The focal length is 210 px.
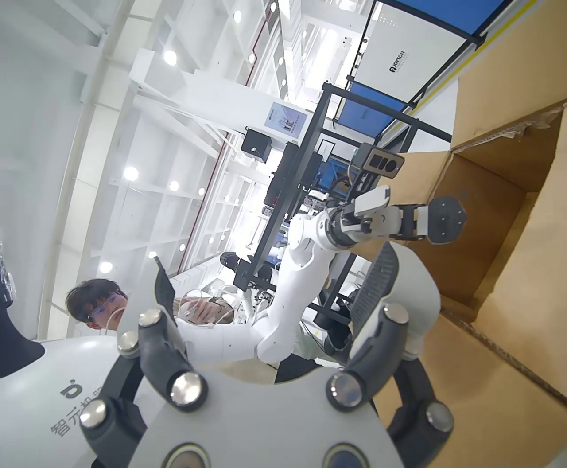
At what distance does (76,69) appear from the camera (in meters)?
2.313

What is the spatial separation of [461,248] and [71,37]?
4060mm

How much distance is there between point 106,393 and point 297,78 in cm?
632.4

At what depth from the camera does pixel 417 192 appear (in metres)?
0.365

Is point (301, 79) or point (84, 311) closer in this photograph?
point (84, 311)

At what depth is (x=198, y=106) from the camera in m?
3.564

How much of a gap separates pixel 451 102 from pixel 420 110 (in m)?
0.788

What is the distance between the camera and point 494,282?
324 mm

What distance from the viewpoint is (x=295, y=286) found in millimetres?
430

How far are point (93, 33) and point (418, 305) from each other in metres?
4.186

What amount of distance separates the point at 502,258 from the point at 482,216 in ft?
0.246

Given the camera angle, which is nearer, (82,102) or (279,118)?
(82,102)

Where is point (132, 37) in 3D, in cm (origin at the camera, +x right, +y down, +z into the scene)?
(-185.4, -262.3, 246.9)

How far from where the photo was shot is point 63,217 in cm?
290.2

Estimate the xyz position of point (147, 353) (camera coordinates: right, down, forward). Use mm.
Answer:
(-41, 37, 68)

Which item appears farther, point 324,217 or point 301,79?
point 301,79

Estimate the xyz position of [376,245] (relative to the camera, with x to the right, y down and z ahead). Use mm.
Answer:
(189, 16, 396)

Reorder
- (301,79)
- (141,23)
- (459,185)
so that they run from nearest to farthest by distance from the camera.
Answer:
(459,185) → (141,23) → (301,79)

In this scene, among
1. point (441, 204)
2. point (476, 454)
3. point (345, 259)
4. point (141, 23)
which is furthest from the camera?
point (141, 23)

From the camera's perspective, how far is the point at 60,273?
123.10 inches

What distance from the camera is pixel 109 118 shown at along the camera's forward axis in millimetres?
2702

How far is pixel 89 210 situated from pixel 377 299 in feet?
12.940

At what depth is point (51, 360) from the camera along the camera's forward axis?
10.17 inches
